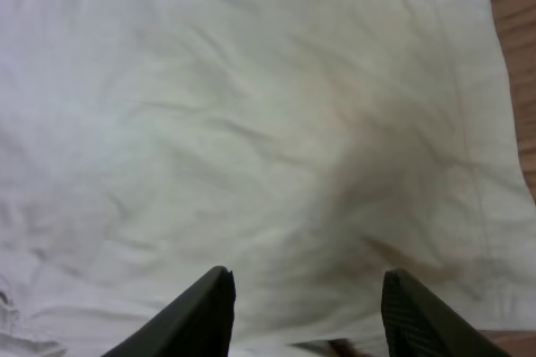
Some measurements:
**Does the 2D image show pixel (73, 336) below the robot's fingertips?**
yes

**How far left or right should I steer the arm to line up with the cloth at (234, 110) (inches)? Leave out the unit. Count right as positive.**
-2

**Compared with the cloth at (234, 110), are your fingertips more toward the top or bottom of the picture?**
bottom

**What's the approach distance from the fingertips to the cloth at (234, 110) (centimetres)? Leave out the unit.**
14

